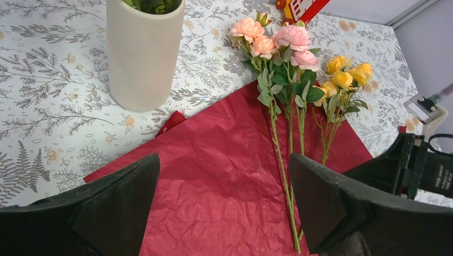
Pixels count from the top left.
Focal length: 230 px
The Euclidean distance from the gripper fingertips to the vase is 17.4 centimetres.
